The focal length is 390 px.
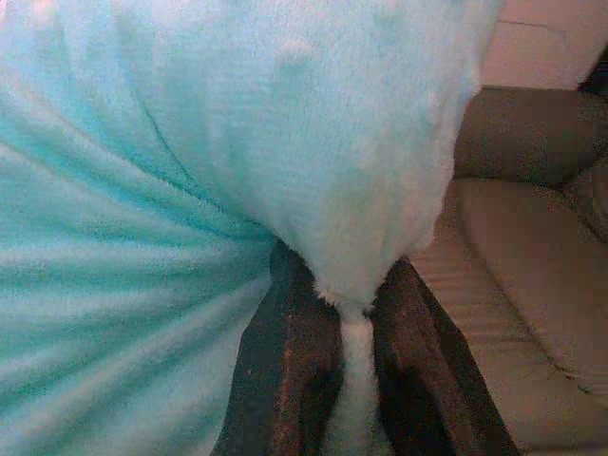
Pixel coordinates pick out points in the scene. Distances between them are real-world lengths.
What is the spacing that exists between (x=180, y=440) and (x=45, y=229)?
5.7 cm

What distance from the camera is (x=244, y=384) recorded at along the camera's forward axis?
0.204 feet

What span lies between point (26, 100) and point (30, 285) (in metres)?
0.042

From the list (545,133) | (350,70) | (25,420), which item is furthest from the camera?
(545,133)

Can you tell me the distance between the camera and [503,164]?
90.3cm

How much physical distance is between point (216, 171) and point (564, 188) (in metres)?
1.047

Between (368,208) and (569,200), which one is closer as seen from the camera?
(368,208)

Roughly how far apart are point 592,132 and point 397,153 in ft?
3.411

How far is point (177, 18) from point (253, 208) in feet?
0.122

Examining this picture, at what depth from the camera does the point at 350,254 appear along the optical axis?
64 mm

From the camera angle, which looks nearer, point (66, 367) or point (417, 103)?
point (417, 103)

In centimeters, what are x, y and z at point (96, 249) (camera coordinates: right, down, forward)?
(-4.9, 0.5, 9.0)

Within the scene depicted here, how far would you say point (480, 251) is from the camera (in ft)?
2.590

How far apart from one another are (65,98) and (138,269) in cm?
4.3

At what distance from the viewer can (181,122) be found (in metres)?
0.077

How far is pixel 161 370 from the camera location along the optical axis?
9.1 centimetres

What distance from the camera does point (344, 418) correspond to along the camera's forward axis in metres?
0.068

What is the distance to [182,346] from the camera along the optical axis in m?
0.093

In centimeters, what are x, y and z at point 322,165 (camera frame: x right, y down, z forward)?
(0.3, -0.9, 5.9)

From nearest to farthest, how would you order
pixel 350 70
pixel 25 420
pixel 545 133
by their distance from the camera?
1. pixel 350 70
2. pixel 25 420
3. pixel 545 133

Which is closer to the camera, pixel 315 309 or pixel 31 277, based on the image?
pixel 315 309

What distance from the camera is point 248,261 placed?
98 millimetres

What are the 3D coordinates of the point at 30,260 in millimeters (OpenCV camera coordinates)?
(-62, 8, 87)
